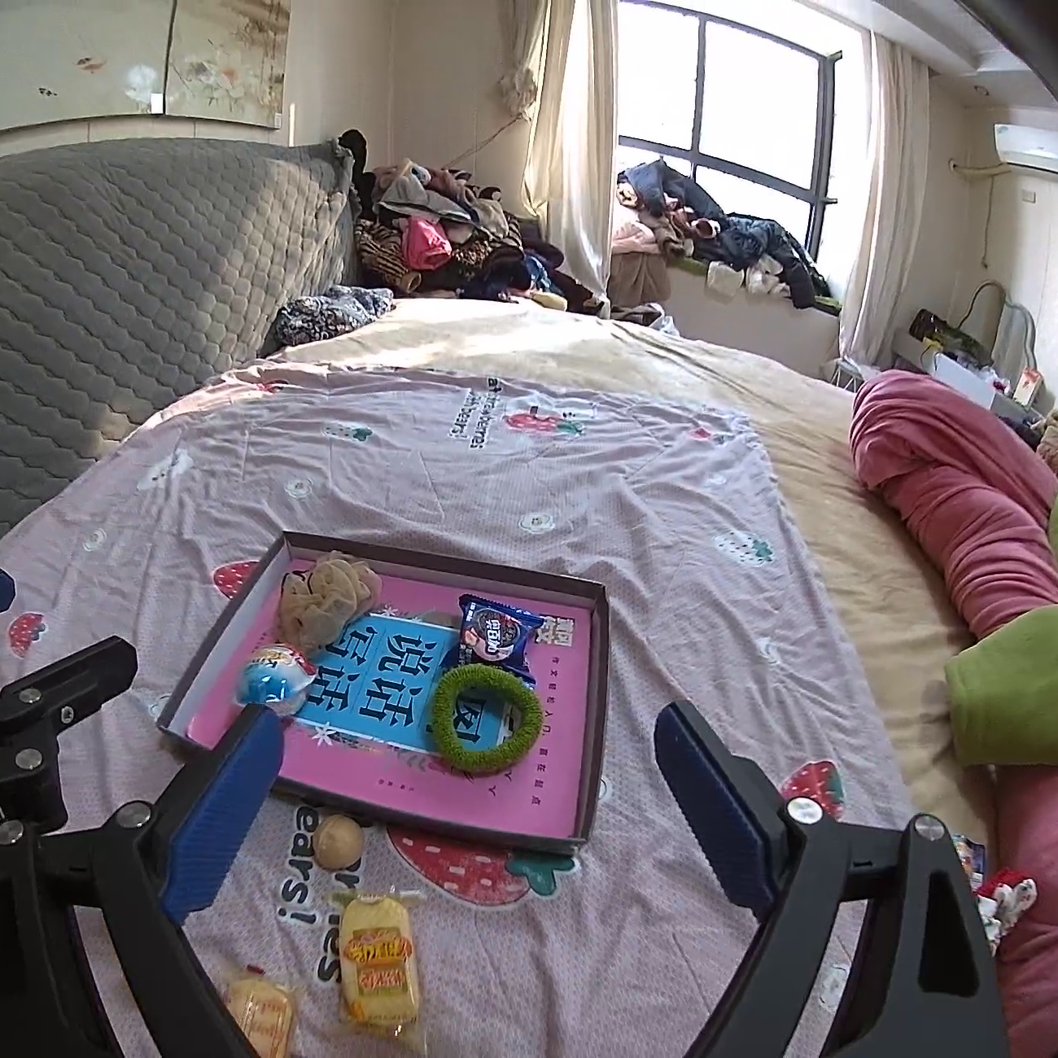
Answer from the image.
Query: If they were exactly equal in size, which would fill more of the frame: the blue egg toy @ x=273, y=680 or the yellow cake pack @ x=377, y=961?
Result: the yellow cake pack
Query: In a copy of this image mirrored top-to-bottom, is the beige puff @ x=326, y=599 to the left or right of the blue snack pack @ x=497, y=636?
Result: left
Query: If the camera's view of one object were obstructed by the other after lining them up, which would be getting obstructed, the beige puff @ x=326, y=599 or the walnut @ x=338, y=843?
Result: the beige puff
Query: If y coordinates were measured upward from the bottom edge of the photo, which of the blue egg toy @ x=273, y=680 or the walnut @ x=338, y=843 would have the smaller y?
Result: the walnut
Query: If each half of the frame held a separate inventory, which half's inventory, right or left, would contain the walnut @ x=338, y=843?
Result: left
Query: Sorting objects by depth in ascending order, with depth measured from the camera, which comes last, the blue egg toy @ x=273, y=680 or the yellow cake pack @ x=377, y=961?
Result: the blue egg toy
